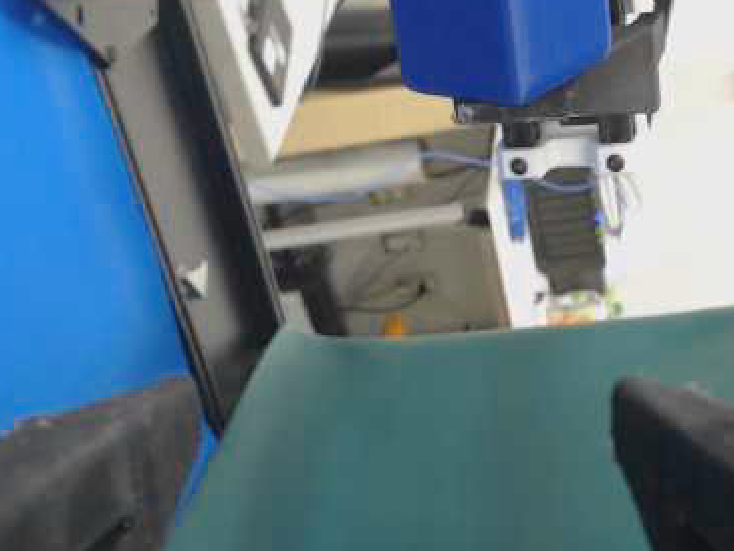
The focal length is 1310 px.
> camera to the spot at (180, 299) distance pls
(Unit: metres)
0.830 m.
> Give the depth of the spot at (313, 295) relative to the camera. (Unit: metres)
3.059 m.
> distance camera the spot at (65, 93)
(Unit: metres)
0.724 m.
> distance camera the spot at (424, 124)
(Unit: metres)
2.694 m.
